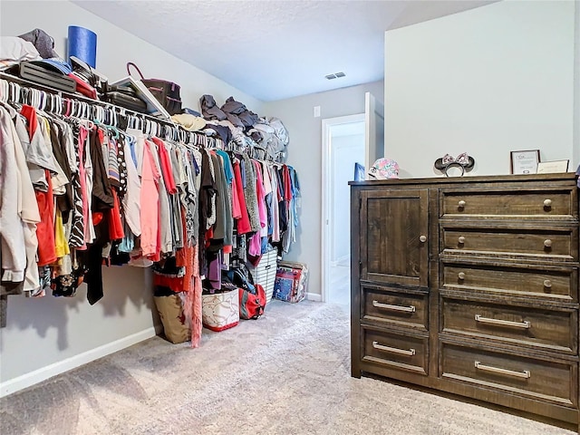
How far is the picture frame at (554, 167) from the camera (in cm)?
196.1
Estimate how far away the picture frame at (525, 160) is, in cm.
207.6
